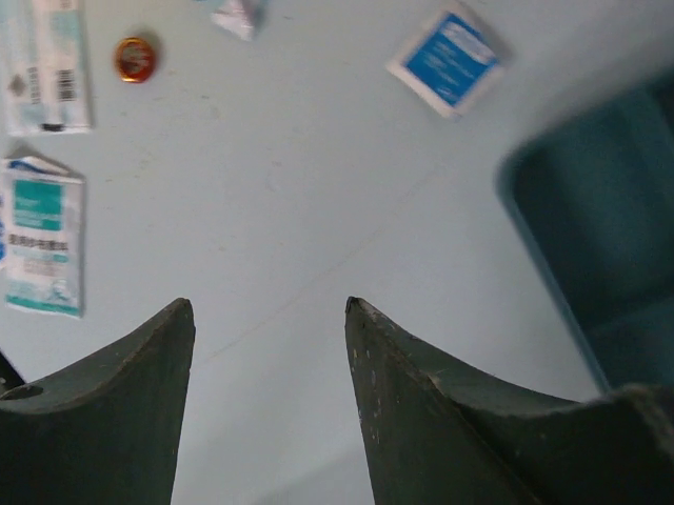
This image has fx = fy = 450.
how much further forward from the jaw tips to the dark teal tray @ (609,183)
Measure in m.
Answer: It's 0.102 metres.
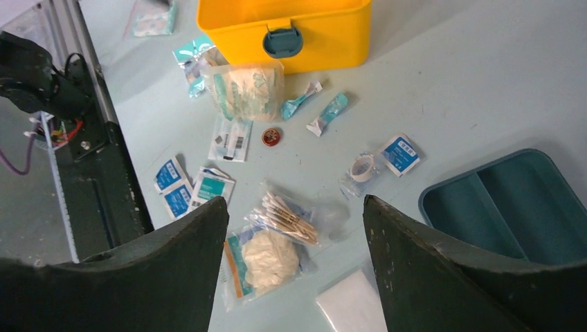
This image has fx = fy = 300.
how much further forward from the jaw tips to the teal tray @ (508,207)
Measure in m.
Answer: It's 0.105 metres.
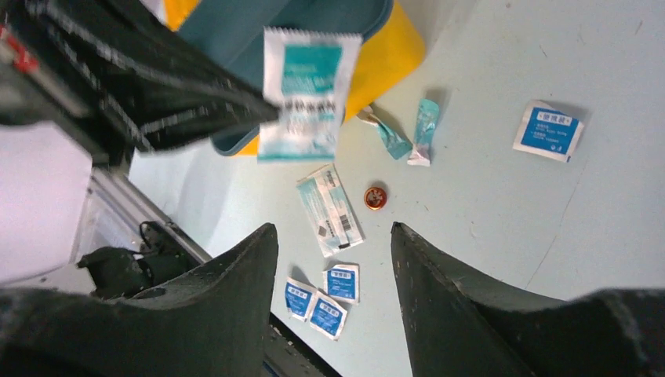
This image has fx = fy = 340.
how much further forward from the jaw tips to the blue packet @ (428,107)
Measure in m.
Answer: It's 0.206 metres.
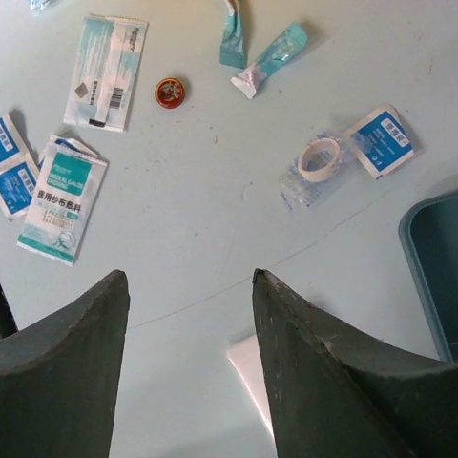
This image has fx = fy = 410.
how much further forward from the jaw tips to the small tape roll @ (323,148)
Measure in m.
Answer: It's 0.185 metres.
